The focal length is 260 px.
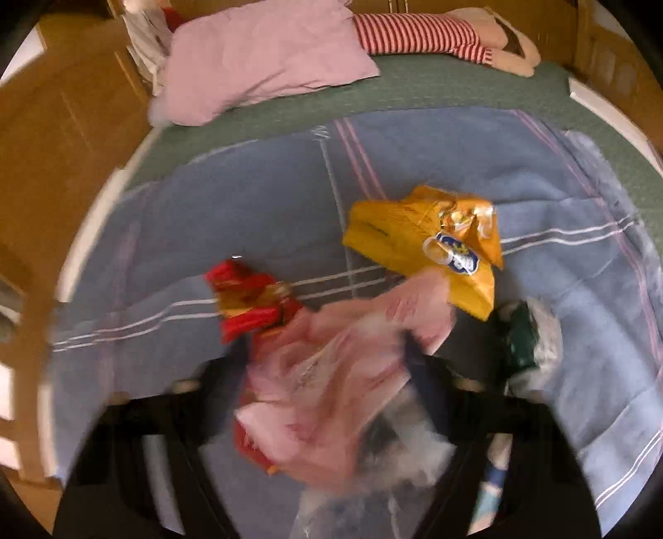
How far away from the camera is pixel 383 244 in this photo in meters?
0.153

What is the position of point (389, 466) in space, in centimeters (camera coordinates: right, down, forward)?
(3.0, 9.6, 9.5)

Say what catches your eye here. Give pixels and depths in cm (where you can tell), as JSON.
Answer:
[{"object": "striped stuffed toy", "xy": [419, 32]}, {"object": "pink pillow", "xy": [257, 62], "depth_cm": 39.2}, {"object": "yellow snack bag", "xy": [431, 248], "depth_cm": 13.5}, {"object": "pink wrapper", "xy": [340, 373], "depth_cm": 10.8}]

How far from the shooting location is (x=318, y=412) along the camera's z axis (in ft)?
0.352

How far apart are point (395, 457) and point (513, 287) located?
0.542ft

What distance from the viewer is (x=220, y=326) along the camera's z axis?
208 mm

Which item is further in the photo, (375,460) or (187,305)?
(187,305)

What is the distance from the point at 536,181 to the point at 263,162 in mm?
355

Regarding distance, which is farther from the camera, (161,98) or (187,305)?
(161,98)

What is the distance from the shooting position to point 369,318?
0.114 meters

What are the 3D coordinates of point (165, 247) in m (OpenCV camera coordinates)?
(-0.205, -0.027, 0.273)

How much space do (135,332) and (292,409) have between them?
230mm

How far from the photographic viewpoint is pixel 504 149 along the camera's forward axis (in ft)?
0.835

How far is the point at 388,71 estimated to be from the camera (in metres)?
0.438

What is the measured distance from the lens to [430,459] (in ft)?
0.303

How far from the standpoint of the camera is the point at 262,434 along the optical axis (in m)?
0.104

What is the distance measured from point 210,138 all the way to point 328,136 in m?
0.249

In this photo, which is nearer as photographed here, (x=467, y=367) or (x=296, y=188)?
(x=467, y=367)
